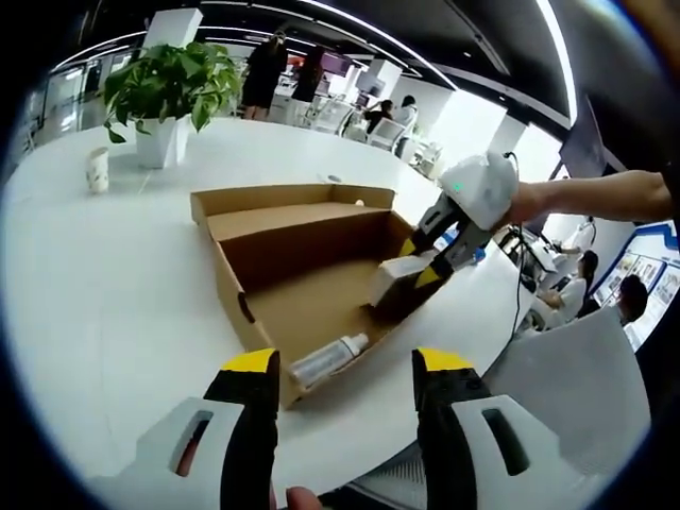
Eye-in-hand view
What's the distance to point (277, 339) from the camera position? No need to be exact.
23 centimetres
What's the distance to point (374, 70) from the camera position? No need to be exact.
501 centimetres
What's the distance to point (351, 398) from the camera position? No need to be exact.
21 centimetres
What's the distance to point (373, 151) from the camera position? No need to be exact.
115 centimetres
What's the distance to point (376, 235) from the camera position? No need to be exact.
40 centimetres
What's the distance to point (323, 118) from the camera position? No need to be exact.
243 centimetres
